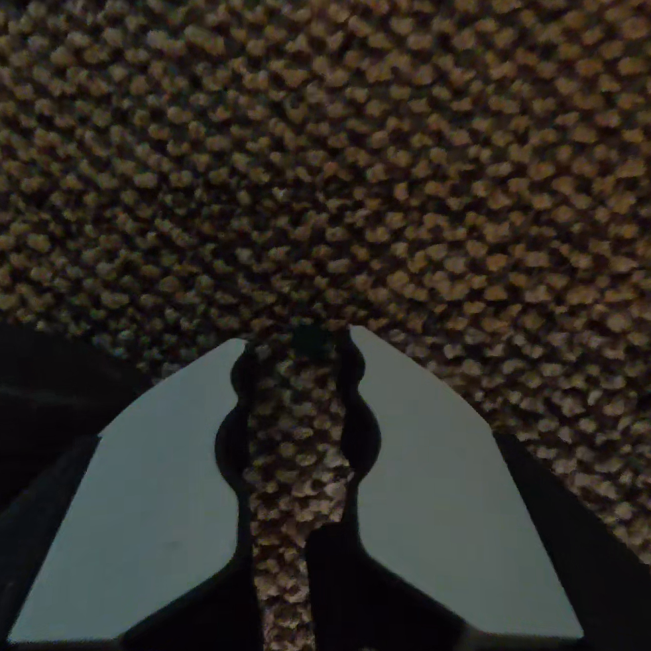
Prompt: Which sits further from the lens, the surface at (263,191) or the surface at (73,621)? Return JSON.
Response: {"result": "surface at (263,191)"}

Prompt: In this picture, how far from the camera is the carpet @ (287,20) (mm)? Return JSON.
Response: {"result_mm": 143}

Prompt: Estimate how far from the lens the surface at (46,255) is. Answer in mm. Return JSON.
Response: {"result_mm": 146}

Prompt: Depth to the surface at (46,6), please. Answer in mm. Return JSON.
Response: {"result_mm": 144}

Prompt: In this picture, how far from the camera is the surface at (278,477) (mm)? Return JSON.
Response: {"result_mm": 148}

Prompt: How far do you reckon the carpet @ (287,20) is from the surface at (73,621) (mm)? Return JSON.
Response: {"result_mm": 140}

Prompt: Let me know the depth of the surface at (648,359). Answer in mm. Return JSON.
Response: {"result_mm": 144}

